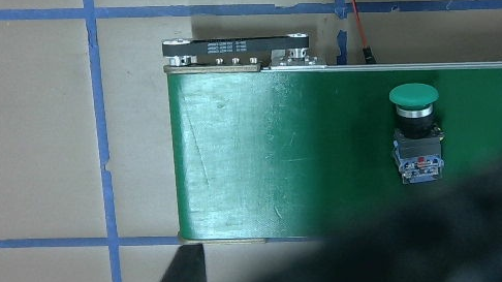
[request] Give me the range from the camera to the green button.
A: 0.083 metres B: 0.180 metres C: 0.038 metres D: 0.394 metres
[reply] D
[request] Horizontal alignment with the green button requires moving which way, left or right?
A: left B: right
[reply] B
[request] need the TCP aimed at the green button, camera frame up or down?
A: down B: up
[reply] B
